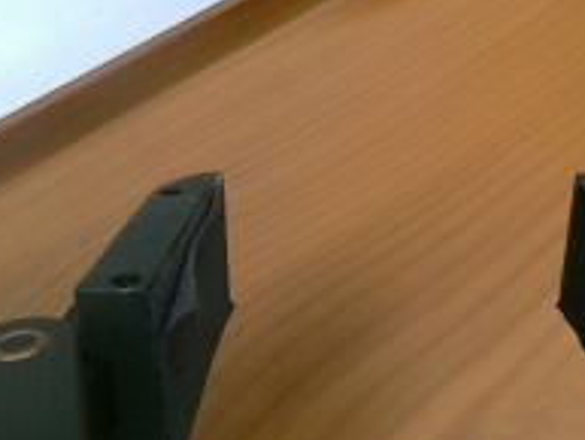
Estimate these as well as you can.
Where along the depth axis is the spot at column 550, row 210, counting from the camera?
=> 0.163 m
distance from camera to the spot at column 189, row 204?
=> 0.089 m
Could you estimate how far the spot at column 441, row 74 is from the camera?
=> 0.171 m
how about the spot at column 534, row 37, is it farther than 0.08 m from the camera
=> yes
please estimate depth for the spot at column 495, row 192
=> 0.163 m
